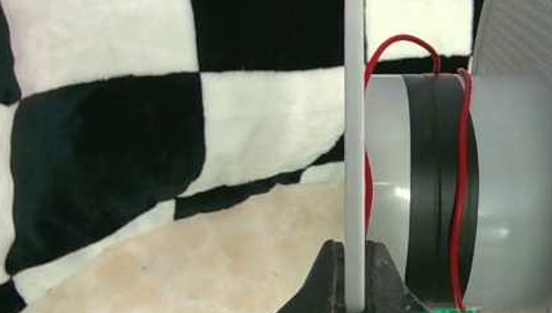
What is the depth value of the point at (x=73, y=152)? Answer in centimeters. 41.6 cm
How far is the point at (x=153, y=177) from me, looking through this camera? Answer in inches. 17.3 in
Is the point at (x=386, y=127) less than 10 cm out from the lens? no
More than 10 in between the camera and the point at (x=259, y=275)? yes
